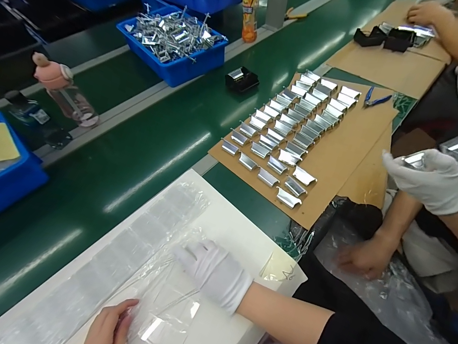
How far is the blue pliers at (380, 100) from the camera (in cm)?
65.8
